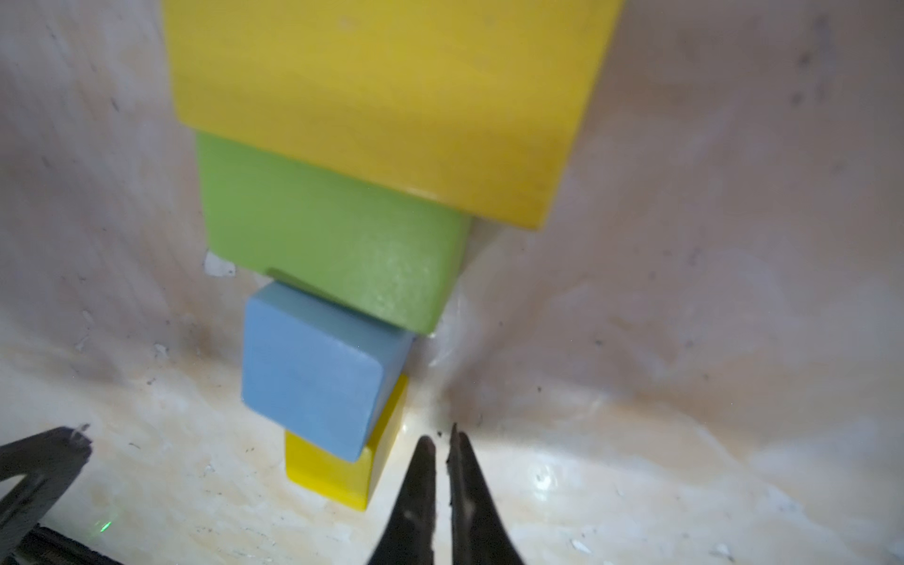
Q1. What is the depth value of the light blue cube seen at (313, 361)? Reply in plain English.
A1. It's about 63 mm away.

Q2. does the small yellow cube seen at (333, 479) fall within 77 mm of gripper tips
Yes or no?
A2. Yes.

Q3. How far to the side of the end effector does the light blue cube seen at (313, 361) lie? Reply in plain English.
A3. For the light blue cube seen at (313, 361): 26 mm left.

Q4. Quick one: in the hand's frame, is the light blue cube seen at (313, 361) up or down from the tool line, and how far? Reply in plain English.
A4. I'd say 45 mm up.

